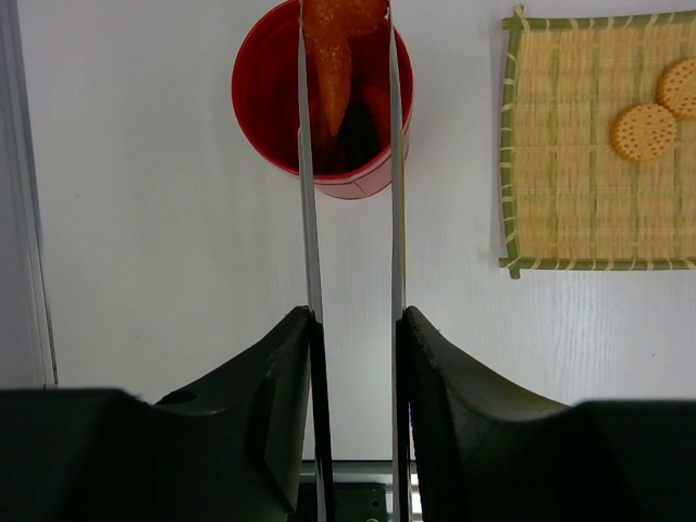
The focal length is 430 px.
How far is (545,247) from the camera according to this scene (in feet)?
1.204

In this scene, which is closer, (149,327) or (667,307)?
(667,307)

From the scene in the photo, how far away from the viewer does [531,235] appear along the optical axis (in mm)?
367

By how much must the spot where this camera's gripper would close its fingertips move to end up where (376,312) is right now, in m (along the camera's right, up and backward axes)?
(0.021, -0.028, -0.249)

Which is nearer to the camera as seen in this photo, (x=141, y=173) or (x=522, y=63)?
(x=522, y=63)

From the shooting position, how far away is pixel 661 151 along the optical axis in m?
0.346

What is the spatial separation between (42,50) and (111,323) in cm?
27.9

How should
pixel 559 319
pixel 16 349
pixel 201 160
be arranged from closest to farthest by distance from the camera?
1. pixel 559 319
2. pixel 201 160
3. pixel 16 349

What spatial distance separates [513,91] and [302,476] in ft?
1.337

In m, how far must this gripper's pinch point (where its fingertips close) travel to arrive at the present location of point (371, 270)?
0.247

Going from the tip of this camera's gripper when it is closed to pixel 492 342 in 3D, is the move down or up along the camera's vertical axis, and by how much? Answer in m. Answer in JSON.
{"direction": "down", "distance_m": 0.054}

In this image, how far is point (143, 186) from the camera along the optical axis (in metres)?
0.415

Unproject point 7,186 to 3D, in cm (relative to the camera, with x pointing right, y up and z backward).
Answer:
(-36.0, 7.8, -43.6)

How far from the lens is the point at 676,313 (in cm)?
36.8

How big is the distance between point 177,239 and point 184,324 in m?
0.084

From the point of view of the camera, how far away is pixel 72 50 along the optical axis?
1.355 ft

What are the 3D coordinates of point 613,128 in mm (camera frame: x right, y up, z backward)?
(219, 112, -354)

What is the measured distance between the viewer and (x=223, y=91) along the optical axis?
399mm

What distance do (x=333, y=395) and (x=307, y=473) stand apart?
0.279ft

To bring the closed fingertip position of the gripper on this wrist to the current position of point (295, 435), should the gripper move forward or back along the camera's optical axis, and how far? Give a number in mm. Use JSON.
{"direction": "back", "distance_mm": 44}

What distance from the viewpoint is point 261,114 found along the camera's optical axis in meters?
0.279

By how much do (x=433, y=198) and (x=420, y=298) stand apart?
0.092m

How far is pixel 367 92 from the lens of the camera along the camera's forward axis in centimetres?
35.4

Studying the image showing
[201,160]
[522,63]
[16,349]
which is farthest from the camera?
[16,349]

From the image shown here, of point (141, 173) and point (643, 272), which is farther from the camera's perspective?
point (141, 173)

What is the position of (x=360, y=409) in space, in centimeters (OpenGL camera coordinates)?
(0.7, -14.2, -40.7)
